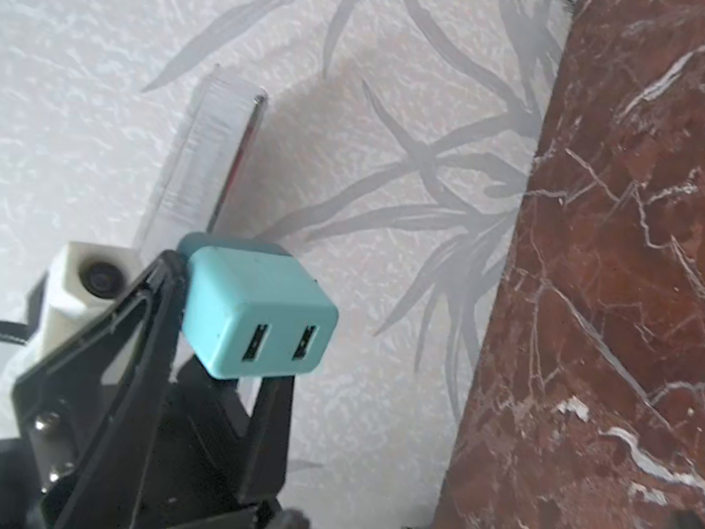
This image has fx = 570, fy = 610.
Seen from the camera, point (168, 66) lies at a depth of 697 mm.
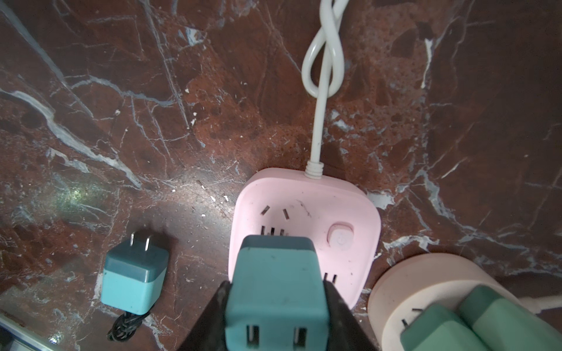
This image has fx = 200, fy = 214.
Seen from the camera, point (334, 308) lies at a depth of 74 mm.
